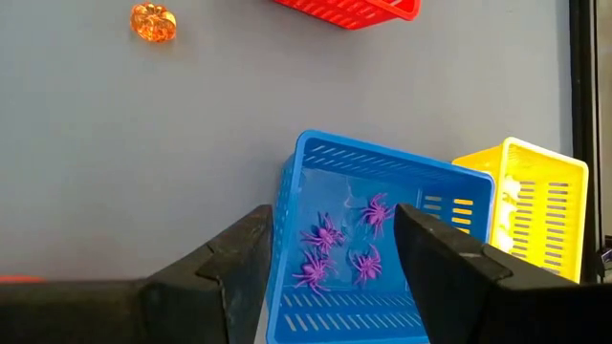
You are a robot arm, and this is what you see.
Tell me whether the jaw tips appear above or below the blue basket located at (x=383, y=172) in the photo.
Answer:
In the photo, the jaw tips are below the blue basket located at (x=383, y=172).
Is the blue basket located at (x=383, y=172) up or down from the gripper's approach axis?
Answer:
You'd move down.
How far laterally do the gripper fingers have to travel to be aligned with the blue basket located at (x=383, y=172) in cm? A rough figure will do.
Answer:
5 centimetres to the right.
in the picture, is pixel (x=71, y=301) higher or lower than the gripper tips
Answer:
Pixel (x=71, y=301) is lower in the picture.
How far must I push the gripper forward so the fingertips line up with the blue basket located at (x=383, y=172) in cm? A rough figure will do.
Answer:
The blue basket located at (x=383, y=172): 11 centimetres.
